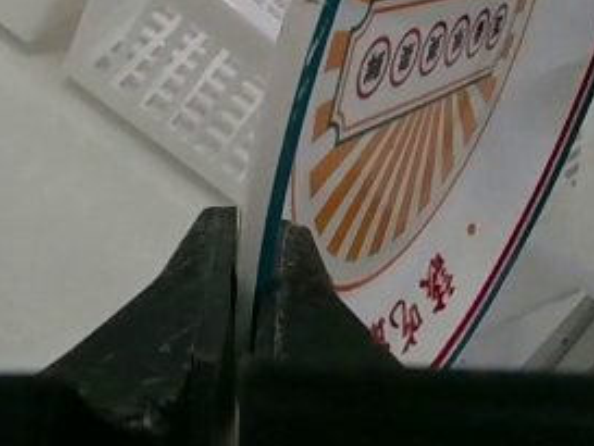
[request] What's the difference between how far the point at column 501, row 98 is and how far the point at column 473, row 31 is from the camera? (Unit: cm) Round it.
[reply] 4
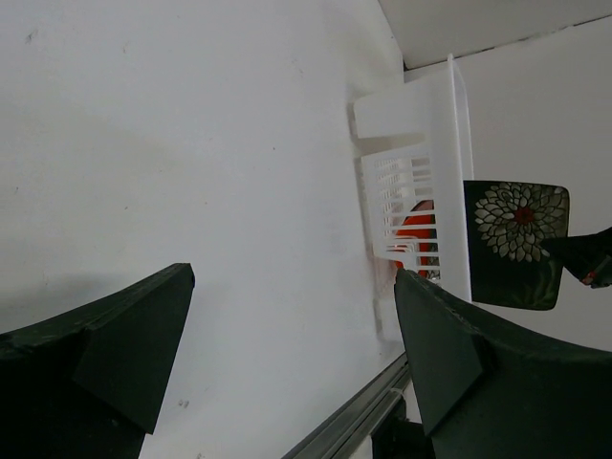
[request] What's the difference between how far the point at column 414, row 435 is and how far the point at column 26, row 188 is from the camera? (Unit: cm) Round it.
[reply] 42
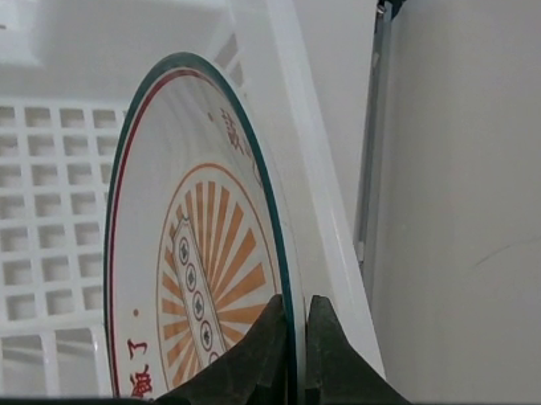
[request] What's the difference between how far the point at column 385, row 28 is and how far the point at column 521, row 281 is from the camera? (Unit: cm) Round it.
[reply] 27
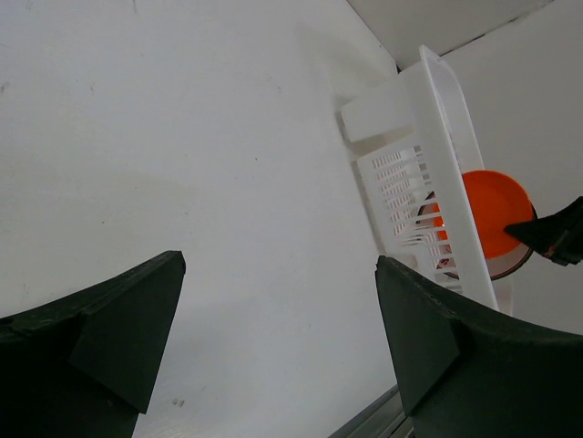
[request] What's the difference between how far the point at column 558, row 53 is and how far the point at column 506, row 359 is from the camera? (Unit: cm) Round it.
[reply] 69
